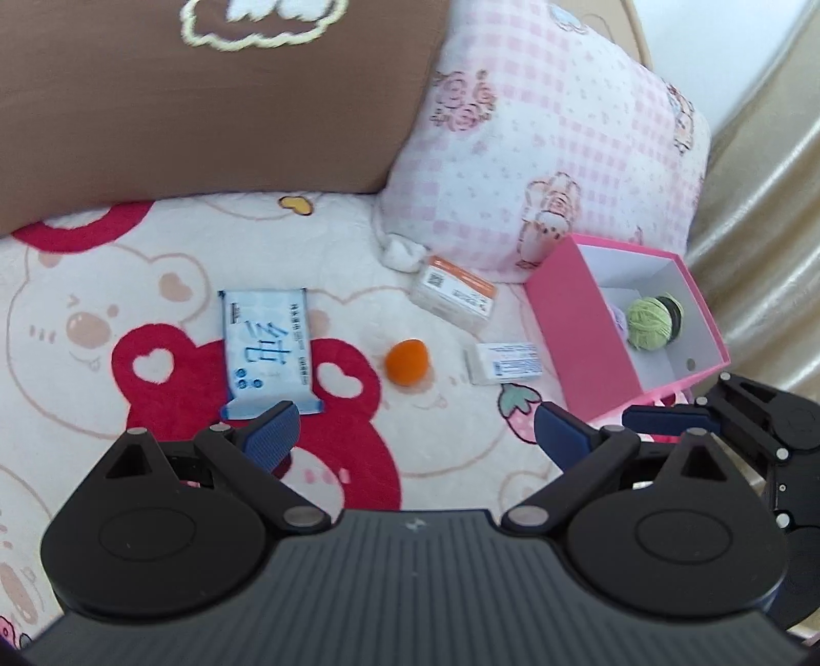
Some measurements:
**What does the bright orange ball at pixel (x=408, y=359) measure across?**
4.0 cm

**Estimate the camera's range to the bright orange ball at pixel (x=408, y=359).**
33.9 cm

